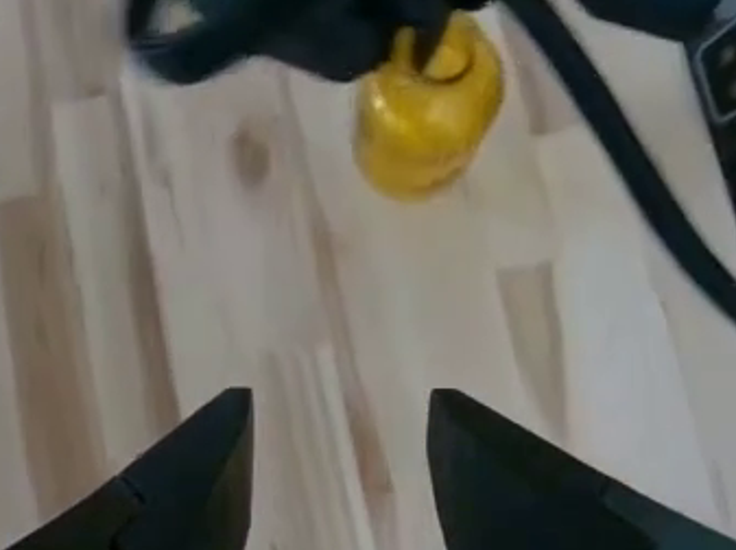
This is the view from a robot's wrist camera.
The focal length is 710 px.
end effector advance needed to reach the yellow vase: 19cm
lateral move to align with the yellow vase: right 5cm
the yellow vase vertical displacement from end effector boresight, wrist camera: up 3cm
